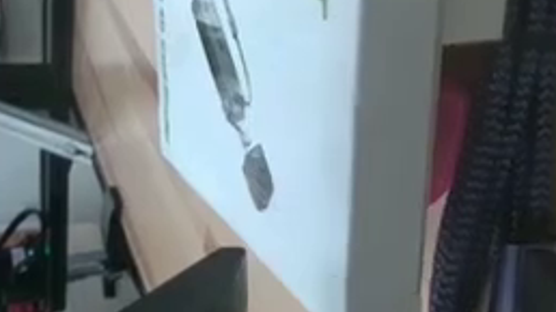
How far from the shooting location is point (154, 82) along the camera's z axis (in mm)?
405

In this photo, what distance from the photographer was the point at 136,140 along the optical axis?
1.482ft

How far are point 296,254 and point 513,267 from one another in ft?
0.14

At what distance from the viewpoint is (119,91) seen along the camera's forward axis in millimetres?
489

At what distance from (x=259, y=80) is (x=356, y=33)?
0.03 m

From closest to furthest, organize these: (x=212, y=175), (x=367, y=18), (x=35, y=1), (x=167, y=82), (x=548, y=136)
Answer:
(x=367, y=18), (x=548, y=136), (x=212, y=175), (x=167, y=82), (x=35, y=1)

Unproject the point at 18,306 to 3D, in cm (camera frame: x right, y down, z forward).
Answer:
(-28.3, 16.5, 78.2)

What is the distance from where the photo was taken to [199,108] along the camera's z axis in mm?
167

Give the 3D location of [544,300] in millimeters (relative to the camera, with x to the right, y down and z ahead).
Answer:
(36, 20, 94)

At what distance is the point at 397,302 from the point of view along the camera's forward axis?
4.71 inches

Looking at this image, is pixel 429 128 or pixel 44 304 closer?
pixel 429 128

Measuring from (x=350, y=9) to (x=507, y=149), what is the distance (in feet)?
0.17

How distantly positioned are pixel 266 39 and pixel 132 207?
0.36 metres

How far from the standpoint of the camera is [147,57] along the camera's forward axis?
0.41 metres

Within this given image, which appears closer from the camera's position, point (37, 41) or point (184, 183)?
point (184, 183)

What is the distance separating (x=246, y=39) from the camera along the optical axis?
0.14 m

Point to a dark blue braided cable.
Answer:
(511, 104)

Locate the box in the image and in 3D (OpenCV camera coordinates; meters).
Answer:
(317,63), at (0.007, -0.015, 0.113)

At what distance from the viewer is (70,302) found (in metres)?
0.78
